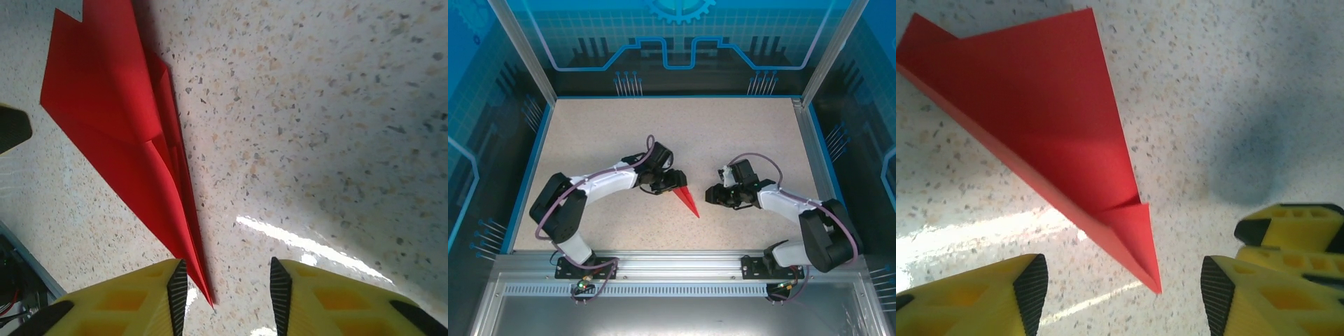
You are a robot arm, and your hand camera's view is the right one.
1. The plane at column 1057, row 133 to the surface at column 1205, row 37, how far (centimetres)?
11.0
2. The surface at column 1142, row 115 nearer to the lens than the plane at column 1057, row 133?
no
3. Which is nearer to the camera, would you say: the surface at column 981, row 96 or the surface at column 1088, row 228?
surface at column 981, row 96
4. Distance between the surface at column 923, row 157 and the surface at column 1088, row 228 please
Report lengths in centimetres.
8.9
